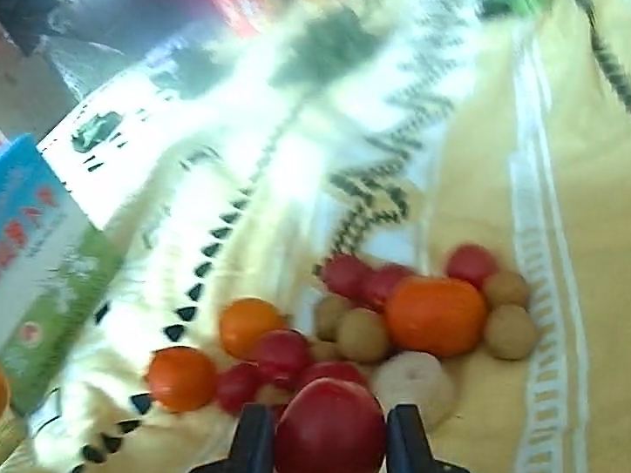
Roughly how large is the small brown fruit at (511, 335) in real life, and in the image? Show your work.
True size ≈ 2.4 cm
Endpoints: (511, 304), (511, 360)
Apparent size = 360 − 304 = 56 px
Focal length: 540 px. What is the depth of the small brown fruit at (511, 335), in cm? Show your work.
Depth = focal length × true size ÷ apparent size = 540 × 2.4 ÷ 56 = 23.1 cm
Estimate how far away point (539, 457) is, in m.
0.180
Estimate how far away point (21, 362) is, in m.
0.359
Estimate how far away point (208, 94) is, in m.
0.730
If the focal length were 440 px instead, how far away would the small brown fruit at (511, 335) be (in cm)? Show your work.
Depth = focal length × true size ÷ apparent size = 440 × 2.4 ÷ 56 = 18.9 cm
